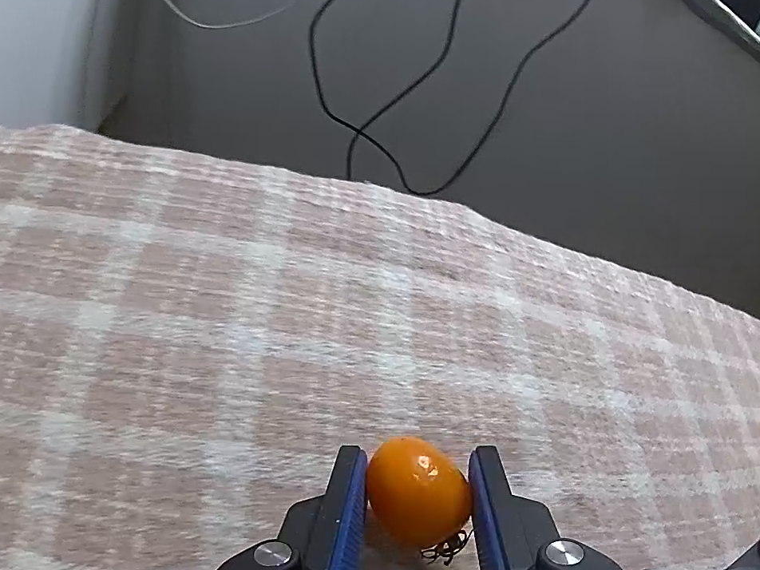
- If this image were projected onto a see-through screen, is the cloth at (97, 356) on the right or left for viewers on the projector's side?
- left
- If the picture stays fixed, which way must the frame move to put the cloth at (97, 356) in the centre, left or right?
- left
